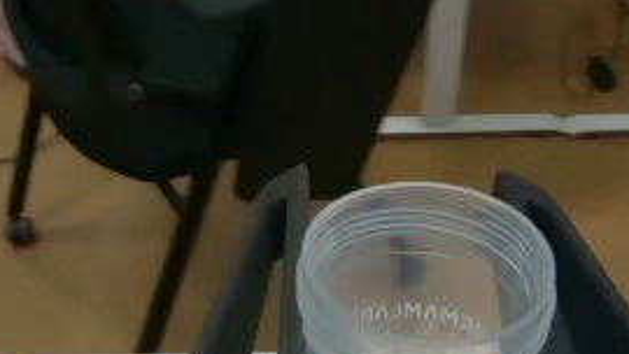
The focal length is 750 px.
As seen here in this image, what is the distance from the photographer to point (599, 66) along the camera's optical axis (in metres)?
1.862

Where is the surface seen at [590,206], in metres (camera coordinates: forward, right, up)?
(1.519, 0.567, -0.061)

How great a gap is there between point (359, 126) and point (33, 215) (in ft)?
2.803

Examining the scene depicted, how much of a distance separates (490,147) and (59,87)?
100.2cm

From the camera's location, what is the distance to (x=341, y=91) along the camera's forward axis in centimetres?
89.4

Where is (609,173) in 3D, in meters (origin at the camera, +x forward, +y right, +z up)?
(1.598, 0.636, 0.006)

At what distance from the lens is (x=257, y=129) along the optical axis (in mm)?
856

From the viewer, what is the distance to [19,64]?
191.3 centimetres

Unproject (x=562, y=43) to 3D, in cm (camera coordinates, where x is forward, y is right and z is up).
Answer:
(202.2, 66.9, 35.7)

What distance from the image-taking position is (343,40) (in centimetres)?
85.2

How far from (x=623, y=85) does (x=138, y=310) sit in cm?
129.9

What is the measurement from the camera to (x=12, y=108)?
1817mm

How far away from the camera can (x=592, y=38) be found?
6.700 feet

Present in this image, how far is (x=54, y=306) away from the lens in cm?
133.5

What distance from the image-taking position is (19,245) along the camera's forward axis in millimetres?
1453
